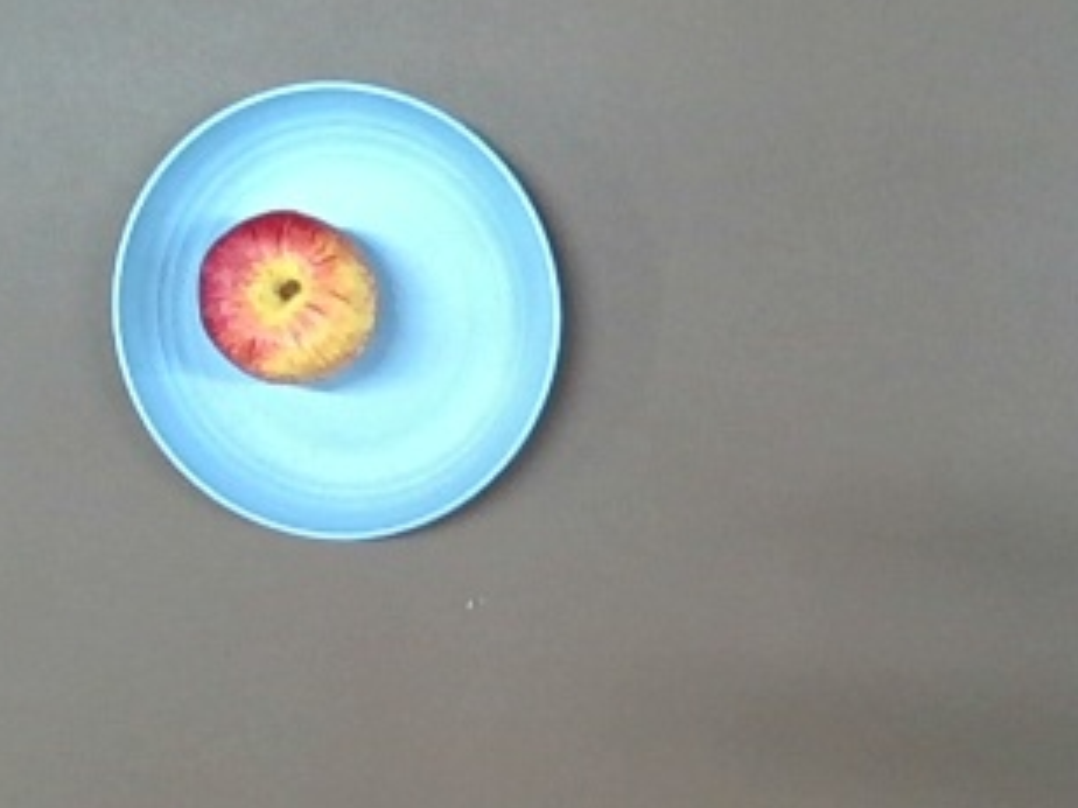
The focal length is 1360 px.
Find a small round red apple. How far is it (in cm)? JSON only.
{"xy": [285, 285], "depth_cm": 56.1}
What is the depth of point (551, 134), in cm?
60.6
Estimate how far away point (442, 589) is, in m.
0.645
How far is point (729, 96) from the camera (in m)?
0.600
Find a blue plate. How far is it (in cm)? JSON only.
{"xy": [362, 456], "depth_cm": 62.6}
